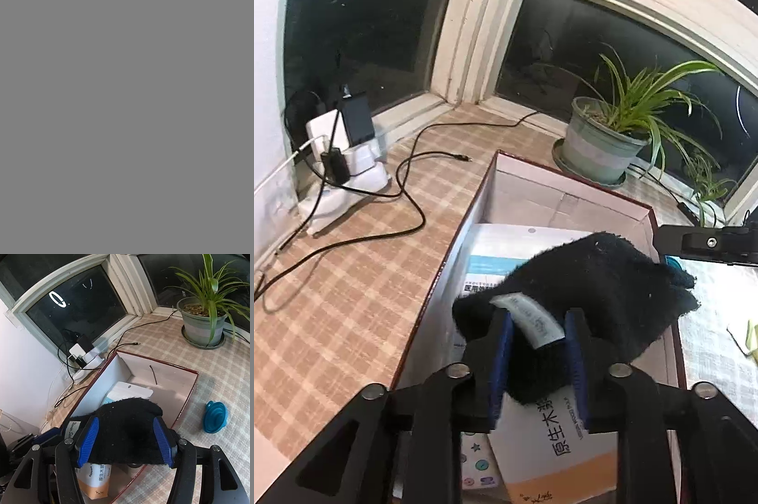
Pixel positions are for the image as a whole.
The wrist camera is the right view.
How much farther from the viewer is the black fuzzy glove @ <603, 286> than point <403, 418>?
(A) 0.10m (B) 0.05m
(A) 0.10m

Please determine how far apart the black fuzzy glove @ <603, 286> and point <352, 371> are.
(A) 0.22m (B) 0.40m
(A) 0.22m

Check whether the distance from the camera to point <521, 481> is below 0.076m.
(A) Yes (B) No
(B) No

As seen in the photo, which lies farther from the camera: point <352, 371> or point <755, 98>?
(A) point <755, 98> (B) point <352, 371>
(A) point <755, 98>

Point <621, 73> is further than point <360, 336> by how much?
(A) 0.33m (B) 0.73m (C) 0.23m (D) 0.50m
(C) 0.23m

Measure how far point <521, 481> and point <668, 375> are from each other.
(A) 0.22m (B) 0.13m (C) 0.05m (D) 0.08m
(B) 0.13m

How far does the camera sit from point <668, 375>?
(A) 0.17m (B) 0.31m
(A) 0.17m

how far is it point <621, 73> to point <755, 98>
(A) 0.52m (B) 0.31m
(B) 0.31m

